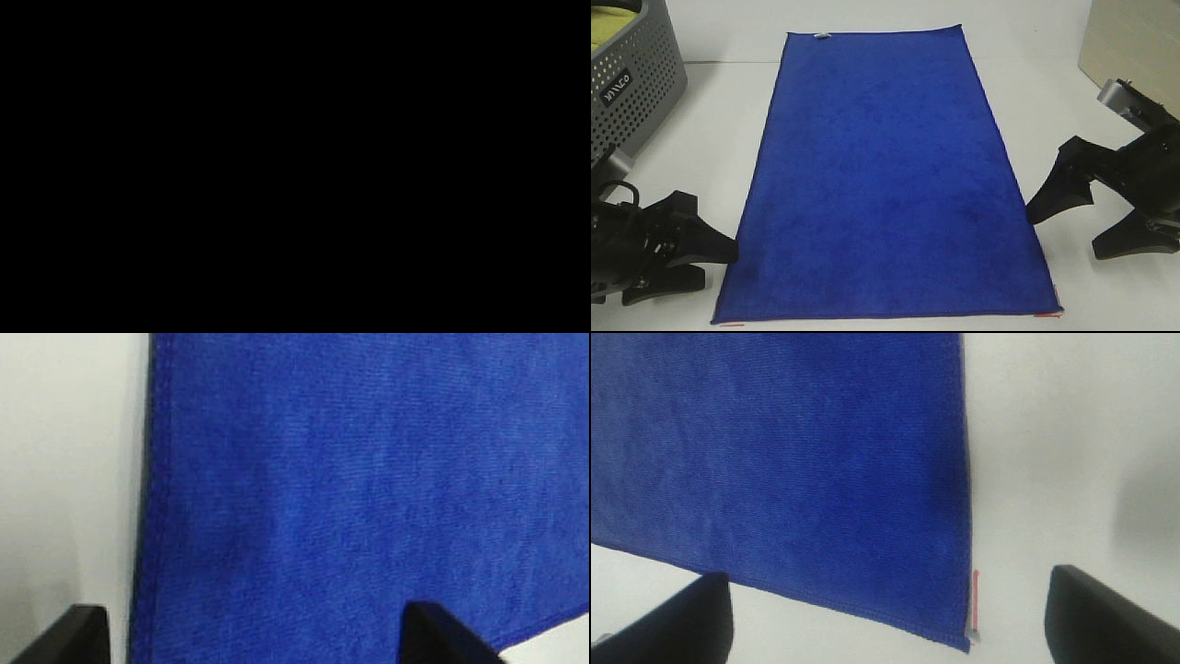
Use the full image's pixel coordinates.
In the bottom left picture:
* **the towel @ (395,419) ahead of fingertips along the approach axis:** 9.5cm
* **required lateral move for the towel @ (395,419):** Right
